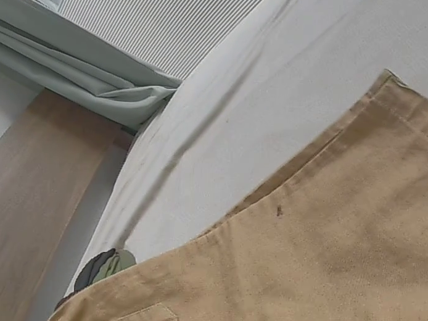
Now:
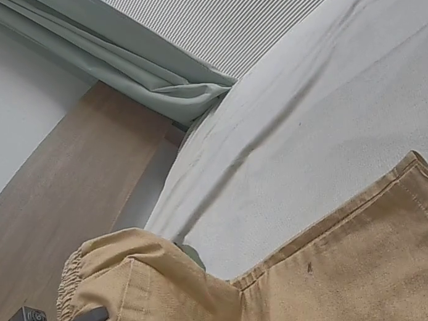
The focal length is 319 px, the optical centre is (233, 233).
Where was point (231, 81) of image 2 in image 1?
[177, 82]
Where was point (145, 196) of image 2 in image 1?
[96, 203]
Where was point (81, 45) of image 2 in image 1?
[26, 53]
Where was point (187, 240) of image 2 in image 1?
[127, 245]
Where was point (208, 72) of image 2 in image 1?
[155, 75]
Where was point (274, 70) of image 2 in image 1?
[215, 70]
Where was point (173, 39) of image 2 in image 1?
[118, 44]
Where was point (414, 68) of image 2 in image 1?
[331, 59]
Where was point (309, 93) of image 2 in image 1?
[240, 91]
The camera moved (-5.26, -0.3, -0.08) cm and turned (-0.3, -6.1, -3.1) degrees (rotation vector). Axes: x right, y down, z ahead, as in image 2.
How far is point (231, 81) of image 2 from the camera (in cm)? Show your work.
In image 1: (177, 82)
Lens distortion: too large to triangulate
Estimated depth ~ 121.5 cm
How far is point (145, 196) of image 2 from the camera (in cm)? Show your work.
In image 1: (96, 203)
Lens distortion: too large to triangulate
Estimated depth ~ 125.9 cm
